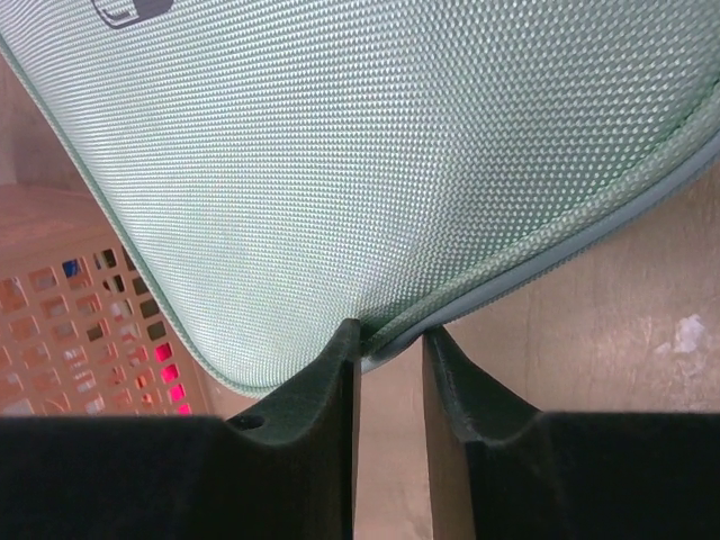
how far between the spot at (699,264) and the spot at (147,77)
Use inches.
7.8
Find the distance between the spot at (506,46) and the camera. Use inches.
4.2
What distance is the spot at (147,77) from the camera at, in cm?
17.4
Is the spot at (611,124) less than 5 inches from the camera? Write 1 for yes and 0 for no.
1
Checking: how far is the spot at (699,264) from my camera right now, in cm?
15.5
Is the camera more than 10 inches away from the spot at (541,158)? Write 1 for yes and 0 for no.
0
